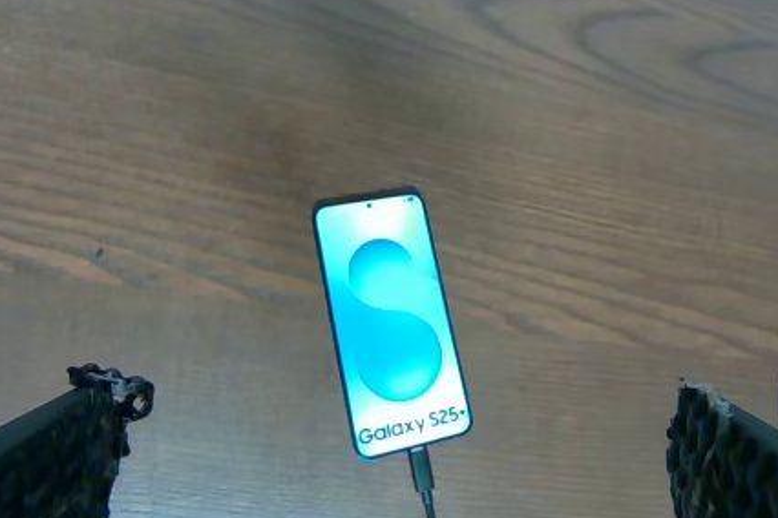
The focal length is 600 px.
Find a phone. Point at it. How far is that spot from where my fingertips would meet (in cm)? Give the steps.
Where the fingertips would meet: at (400, 425), depth ≈ 9.5 cm
Phone: at (399, 367), depth ≈ 36.9 cm
Ahead = object depth - fingertip depth = 36.9 - 9.5 = 27.4 cm
Right of the fingertips ≈ -0.4 cm
Down from the fingertips ≈ 6.1 cm
Total distance = sqrt(ahead^2 + right^2 + down^2) = sqrt(27.4^2 + (-0.4)^2 + 6.1^2) = 28.1 cm
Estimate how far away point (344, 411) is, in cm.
36.2
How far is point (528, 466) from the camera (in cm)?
38.1
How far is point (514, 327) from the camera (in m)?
0.404
